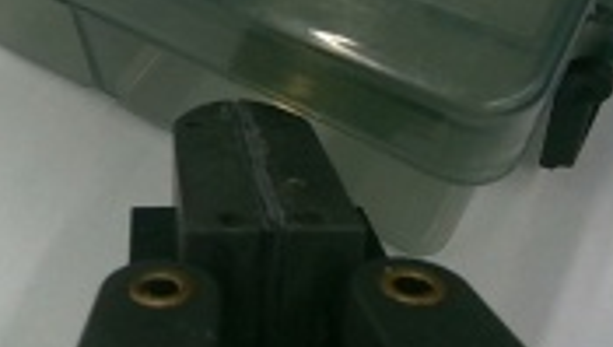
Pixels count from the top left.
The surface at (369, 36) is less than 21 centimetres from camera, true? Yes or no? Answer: Yes
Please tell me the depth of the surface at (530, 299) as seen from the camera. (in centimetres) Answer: About 12.2 centimetres.
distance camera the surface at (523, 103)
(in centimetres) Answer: Its depth is about 8.8 centimetres.
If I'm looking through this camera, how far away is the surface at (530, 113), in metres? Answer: I'd estimate 0.090 metres.
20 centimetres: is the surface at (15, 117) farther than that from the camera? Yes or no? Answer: No
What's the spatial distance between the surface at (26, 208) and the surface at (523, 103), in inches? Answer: About 3.2 inches apart.
